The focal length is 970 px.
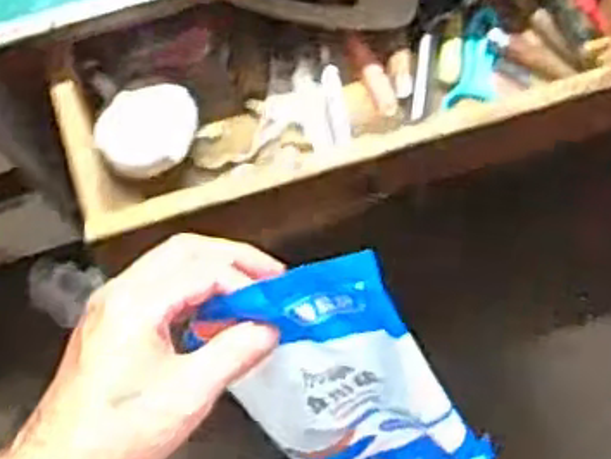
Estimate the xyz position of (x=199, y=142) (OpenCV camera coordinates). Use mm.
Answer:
(-98, -80, 889)

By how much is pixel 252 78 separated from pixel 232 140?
0.065 m

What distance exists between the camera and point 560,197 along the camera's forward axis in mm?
1701

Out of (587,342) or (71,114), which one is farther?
(587,342)

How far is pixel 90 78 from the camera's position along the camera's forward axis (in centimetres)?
91.2

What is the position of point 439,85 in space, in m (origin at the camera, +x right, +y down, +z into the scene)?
(0.124, -0.134, 0.898)

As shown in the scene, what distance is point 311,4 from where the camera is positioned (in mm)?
903

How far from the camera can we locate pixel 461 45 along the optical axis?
91.0cm

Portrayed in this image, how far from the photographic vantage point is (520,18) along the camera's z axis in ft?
3.048

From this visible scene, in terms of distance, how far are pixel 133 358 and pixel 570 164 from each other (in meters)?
1.367

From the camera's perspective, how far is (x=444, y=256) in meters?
1.736

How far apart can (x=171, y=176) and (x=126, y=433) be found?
1.645ft

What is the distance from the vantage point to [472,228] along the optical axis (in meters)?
1.726

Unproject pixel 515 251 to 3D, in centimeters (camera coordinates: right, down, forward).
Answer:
(37.6, 3.9, 173.3)

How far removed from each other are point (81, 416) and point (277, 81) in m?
0.537

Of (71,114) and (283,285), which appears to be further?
(71,114)

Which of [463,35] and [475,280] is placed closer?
[463,35]

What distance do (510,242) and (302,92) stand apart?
3.023 ft

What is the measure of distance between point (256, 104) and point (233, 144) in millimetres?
46

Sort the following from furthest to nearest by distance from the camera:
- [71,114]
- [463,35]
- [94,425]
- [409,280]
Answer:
[409,280] → [463,35] → [71,114] → [94,425]

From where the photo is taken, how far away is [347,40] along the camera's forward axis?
35.63 inches

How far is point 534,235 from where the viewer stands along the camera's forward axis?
172.4cm

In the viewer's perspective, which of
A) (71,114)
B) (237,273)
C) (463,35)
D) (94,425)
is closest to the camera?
(94,425)
